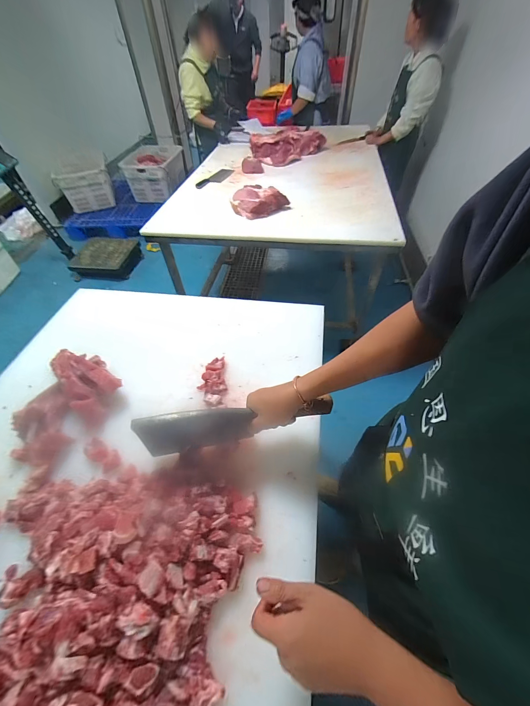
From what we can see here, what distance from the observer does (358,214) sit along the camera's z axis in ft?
4.170

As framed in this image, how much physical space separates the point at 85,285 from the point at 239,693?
2.286m

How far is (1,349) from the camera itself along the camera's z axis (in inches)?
65.80

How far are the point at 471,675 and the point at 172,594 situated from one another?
358mm

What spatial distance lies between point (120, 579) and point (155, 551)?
4.9 cm

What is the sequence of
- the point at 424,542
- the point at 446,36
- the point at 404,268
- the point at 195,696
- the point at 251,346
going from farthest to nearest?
the point at 404,268, the point at 446,36, the point at 251,346, the point at 195,696, the point at 424,542

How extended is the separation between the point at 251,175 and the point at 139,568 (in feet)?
5.912

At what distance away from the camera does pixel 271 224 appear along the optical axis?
1216 millimetres

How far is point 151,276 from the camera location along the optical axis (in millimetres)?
2055

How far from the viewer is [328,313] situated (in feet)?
6.946

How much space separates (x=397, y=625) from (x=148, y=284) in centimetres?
216.3

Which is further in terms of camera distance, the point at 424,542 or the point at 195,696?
the point at 195,696

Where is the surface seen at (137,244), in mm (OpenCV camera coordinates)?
(-998, -853, 2163)

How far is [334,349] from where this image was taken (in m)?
1.681

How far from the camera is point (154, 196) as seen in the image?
7.752 ft

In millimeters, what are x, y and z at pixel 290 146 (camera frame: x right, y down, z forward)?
(150, -1214, 1626)

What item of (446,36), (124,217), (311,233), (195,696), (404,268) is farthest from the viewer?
(124,217)

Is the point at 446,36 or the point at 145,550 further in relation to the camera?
the point at 446,36

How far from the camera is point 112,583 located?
0.372 metres

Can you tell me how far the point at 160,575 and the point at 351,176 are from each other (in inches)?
71.68

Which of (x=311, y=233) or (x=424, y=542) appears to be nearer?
(x=424, y=542)

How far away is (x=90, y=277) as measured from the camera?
2013 mm

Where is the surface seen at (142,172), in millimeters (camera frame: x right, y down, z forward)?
(-962, -1423, 2173)
